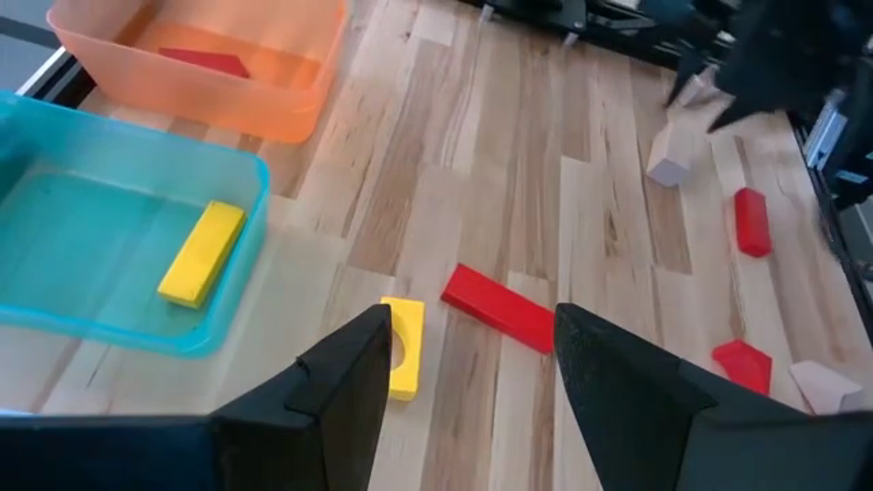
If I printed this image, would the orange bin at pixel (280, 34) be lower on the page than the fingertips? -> no
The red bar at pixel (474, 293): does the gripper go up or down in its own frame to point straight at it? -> down
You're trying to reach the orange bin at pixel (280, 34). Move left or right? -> left
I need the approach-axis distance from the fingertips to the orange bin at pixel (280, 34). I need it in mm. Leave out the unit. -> 365
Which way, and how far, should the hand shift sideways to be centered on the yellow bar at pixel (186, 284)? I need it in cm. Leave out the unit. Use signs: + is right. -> -17.3
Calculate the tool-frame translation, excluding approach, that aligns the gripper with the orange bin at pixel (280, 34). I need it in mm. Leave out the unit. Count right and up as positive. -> [-163, 105]
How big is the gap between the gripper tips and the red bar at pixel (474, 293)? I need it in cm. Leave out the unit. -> 22.0
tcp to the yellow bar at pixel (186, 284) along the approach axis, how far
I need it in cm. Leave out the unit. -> 15.9
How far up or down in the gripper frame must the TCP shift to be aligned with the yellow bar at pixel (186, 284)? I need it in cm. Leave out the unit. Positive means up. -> -6.1
